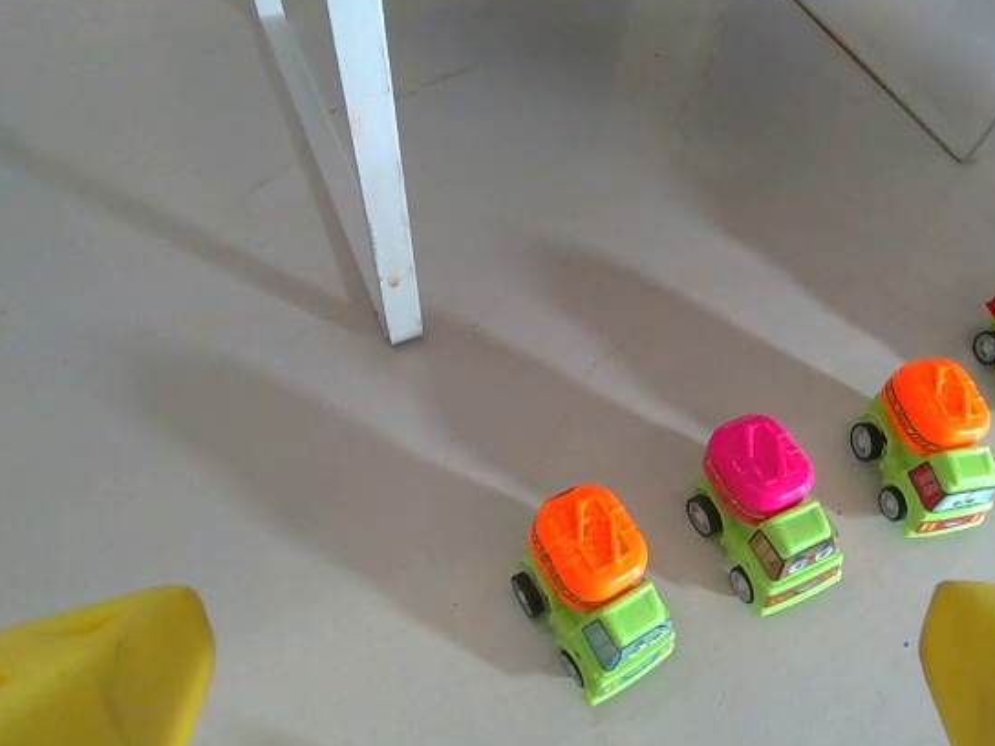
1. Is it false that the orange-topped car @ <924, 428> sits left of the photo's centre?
yes
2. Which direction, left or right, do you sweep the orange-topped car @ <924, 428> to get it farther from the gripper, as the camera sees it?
right
